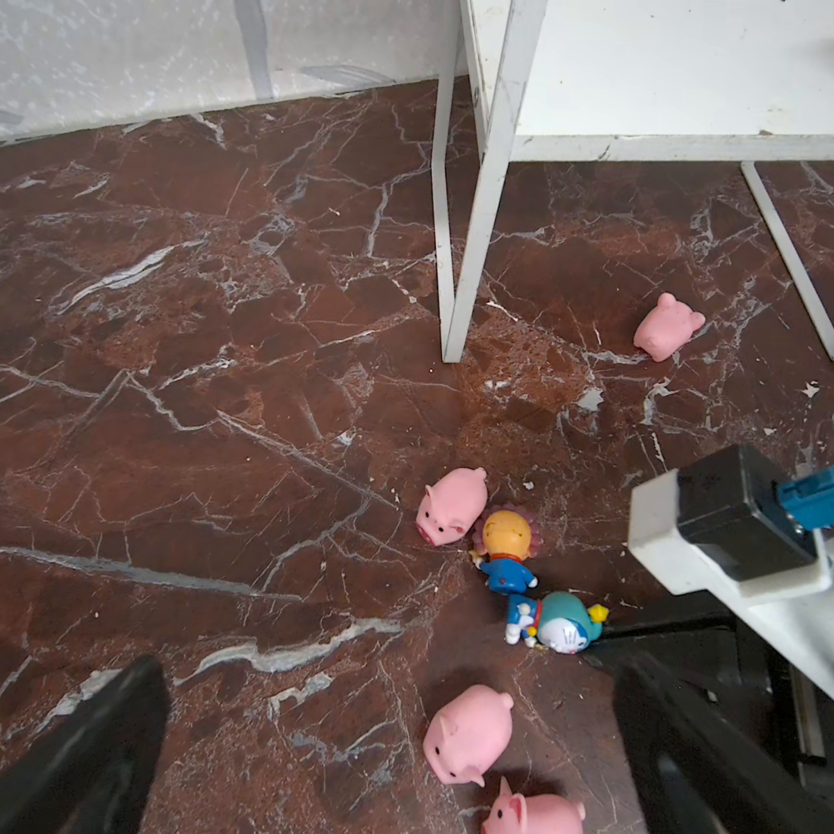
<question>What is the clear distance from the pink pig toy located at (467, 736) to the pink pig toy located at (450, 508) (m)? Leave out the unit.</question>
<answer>0.069</answer>
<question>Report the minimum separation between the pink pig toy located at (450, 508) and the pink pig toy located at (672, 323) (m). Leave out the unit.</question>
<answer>0.152</answer>
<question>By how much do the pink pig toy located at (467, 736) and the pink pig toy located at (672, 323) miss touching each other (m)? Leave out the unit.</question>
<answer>0.233</answer>
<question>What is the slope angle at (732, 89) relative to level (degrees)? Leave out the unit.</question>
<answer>0</answer>
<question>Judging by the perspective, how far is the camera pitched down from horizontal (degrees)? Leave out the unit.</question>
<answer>63</answer>
